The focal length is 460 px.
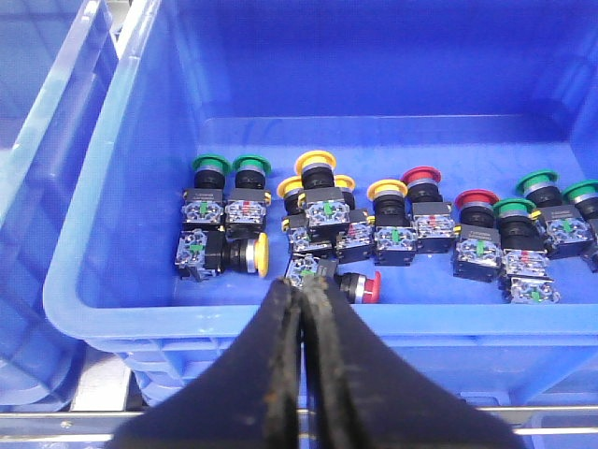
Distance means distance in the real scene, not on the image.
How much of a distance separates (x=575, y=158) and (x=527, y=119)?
67 millimetres

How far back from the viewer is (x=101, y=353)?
0.350m

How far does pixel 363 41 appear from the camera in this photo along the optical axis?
0.442 m

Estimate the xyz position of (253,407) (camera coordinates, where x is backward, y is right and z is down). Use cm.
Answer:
(-6.5, -0.7, 2.9)

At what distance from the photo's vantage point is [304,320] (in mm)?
117

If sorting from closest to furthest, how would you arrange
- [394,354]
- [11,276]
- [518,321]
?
[394,354] → [518,321] → [11,276]

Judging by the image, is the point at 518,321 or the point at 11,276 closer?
the point at 518,321

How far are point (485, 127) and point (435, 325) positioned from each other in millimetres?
359

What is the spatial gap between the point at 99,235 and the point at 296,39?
0.278m

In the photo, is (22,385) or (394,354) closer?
(394,354)

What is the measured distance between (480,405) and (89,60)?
1.264 feet

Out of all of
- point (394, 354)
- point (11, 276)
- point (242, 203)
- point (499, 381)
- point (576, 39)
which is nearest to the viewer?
point (394, 354)

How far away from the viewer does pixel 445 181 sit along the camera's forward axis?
466mm

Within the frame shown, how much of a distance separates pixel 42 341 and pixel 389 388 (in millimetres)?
300

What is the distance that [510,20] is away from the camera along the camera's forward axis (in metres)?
0.426

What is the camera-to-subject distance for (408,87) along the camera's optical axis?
0.487 m

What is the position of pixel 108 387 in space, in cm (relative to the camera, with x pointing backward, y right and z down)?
(-33.3, -13.8, 13.3)

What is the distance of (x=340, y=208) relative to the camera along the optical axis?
1.243ft

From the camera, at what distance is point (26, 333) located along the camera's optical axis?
0.933ft

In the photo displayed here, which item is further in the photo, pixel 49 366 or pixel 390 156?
pixel 390 156

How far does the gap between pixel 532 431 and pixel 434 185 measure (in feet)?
0.683

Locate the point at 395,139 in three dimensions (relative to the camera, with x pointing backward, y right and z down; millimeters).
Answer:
(-500, 105, -70)

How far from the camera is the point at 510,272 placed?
1.221 feet
